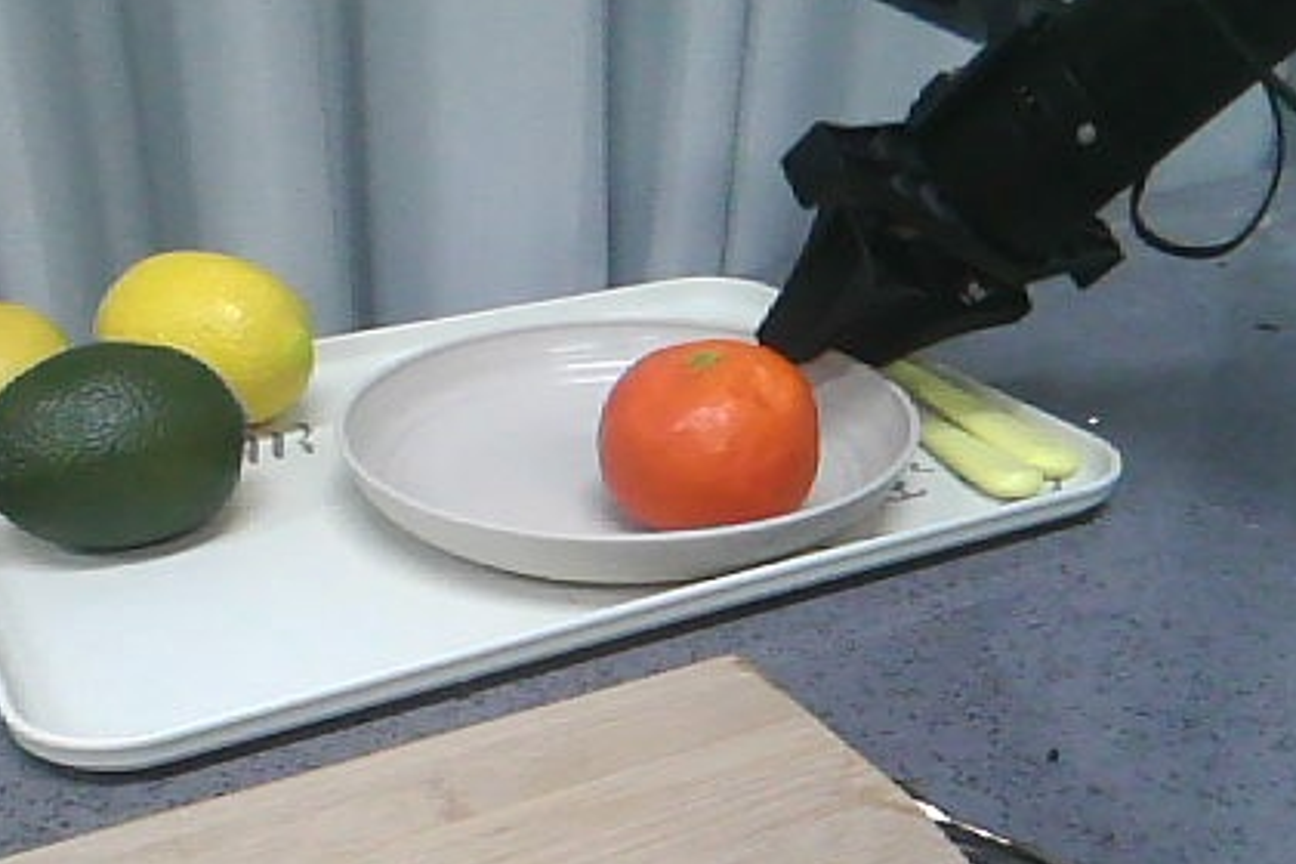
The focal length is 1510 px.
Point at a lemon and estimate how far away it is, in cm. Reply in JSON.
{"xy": [205, 303], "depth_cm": 54.4}
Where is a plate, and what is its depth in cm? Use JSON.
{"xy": [467, 442], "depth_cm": 57.4}
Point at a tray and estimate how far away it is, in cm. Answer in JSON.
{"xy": [303, 612], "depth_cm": 46.1}
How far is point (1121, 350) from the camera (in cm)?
65.0
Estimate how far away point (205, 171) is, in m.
0.64
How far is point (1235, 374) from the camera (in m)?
0.62
